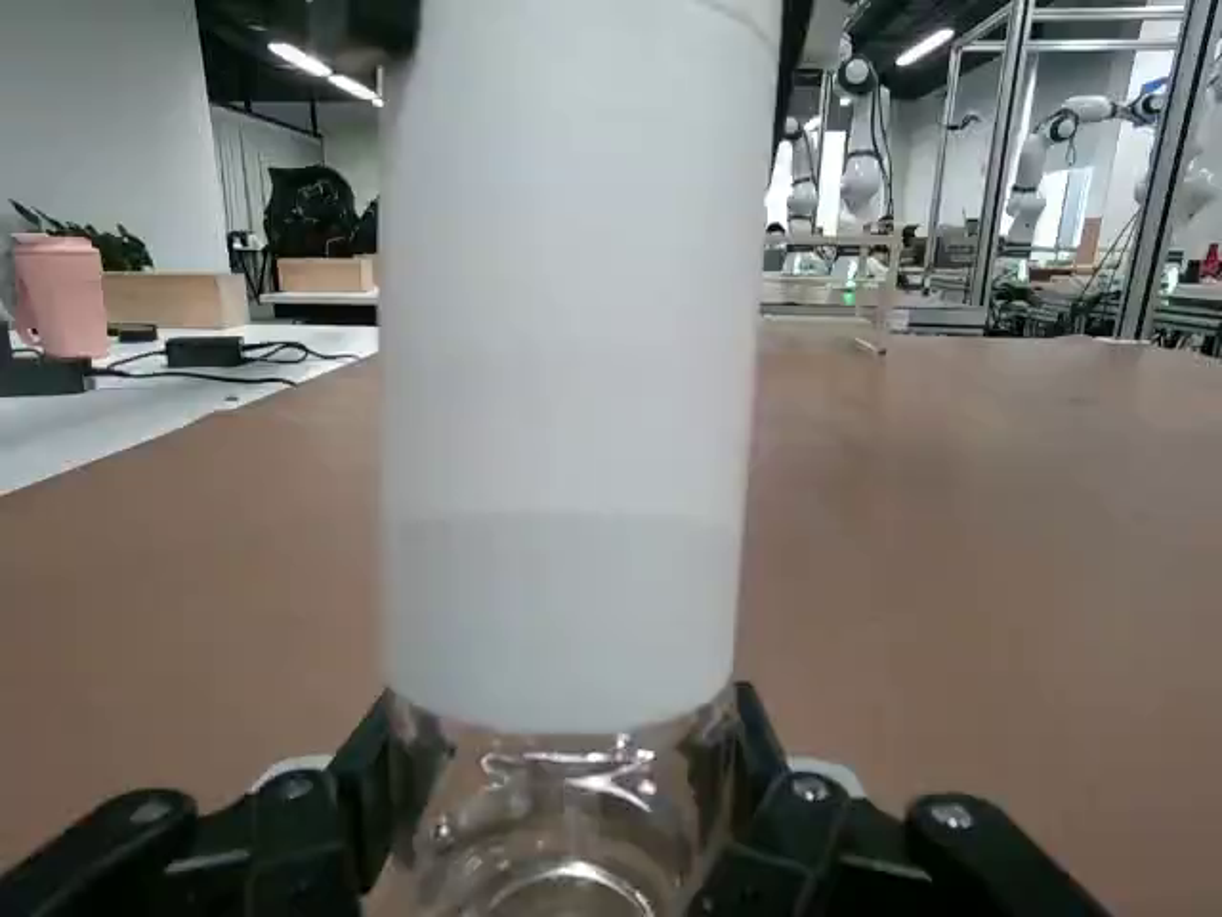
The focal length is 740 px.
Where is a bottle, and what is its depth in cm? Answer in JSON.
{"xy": [566, 405], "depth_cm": 8.6}
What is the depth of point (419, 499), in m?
0.095
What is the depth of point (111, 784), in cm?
20.3
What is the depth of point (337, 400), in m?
0.703
